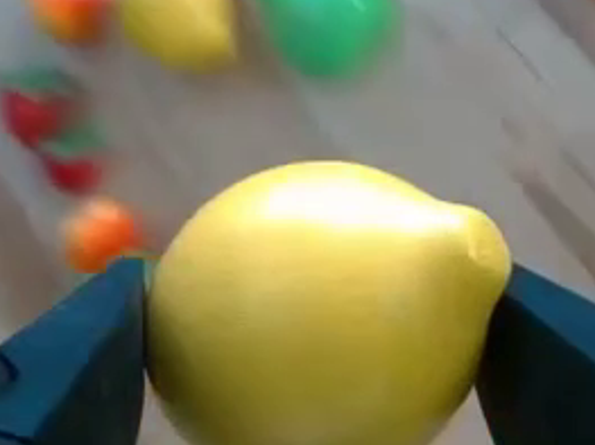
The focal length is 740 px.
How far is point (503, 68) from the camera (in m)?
0.261
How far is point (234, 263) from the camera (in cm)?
8.5
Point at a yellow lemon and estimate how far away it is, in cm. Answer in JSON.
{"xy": [320, 312], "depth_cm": 8.1}
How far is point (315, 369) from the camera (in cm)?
8.1
